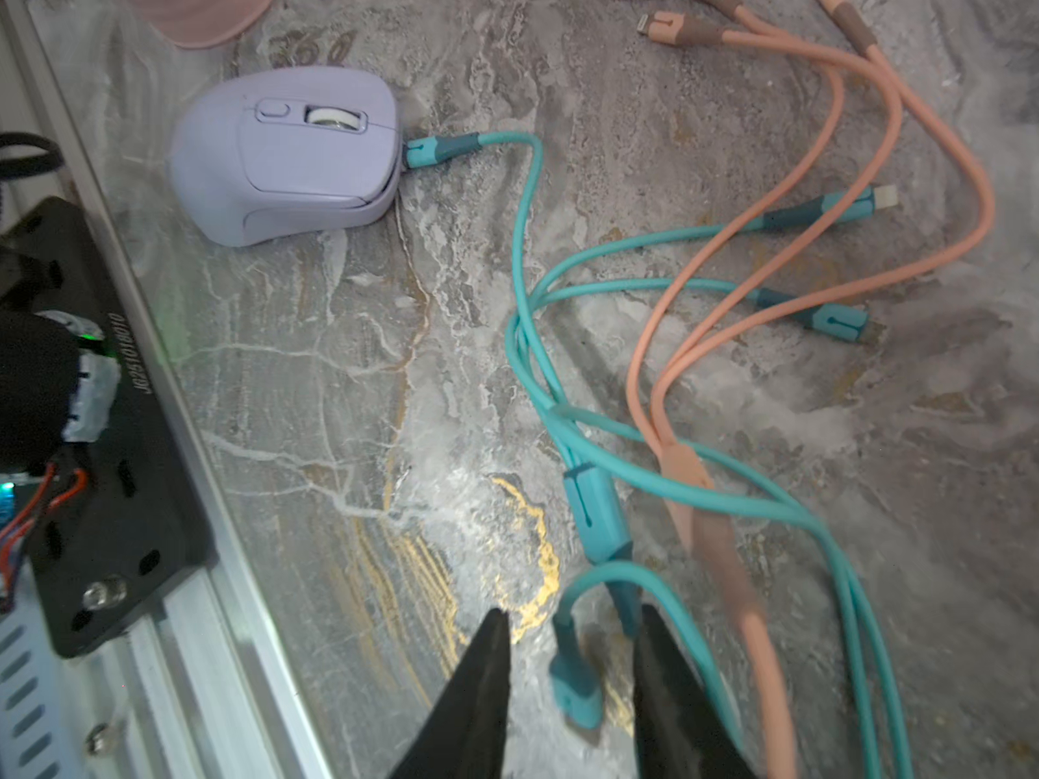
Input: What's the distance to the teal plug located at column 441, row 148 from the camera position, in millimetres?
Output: 176 millimetres.
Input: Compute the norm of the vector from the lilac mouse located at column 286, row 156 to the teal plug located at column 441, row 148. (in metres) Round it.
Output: 0.06 metres.
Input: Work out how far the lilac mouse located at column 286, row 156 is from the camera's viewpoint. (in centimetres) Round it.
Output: 17 centimetres.
